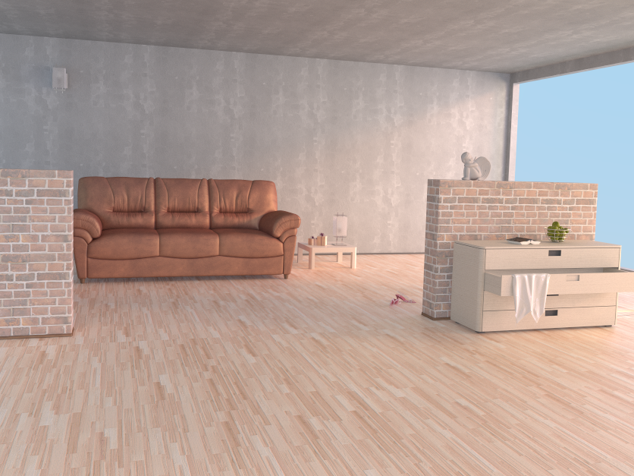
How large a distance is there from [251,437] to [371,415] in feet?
1.95

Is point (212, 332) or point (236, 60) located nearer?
point (212, 332)

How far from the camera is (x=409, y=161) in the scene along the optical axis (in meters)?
8.84

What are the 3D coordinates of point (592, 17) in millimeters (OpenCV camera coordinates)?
(2359, -1888, 5693)

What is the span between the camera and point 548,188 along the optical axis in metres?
5.25

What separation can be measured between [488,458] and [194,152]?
6063mm

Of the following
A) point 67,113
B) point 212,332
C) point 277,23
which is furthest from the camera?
point 67,113

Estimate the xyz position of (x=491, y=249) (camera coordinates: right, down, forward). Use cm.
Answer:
(121, 8, 464)

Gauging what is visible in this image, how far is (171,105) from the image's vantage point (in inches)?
310

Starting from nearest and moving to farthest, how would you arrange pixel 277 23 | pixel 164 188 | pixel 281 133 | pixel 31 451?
pixel 31 451, pixel 277 23, pixel 164 188, pixel 281 133

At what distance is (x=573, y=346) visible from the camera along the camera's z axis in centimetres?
443

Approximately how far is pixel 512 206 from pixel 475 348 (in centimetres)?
138

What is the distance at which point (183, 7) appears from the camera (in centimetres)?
581

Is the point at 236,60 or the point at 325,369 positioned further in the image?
the point at 236,60

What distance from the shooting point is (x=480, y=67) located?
870 cm

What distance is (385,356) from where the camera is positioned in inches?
161

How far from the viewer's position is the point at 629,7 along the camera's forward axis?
5.32 metres

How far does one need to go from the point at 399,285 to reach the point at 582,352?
2425mm

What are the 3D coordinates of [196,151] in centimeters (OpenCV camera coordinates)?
(-144, -103, 803)

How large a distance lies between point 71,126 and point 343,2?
3.74 meters

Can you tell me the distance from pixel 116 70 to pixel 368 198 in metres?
3.46

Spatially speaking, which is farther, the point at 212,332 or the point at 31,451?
the point at 212,332

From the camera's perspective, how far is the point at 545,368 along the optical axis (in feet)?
12.9
